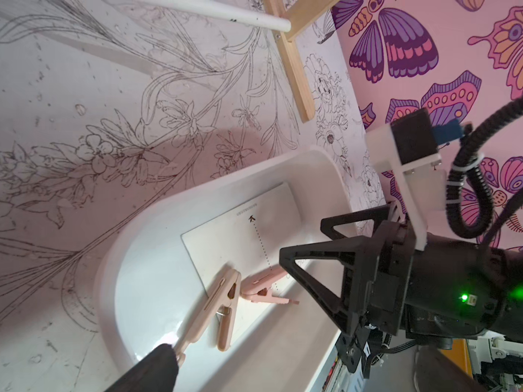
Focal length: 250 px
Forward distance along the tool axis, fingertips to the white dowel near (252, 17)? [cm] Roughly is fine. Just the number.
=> 27
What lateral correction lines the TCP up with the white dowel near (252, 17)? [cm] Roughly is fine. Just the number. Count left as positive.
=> +5
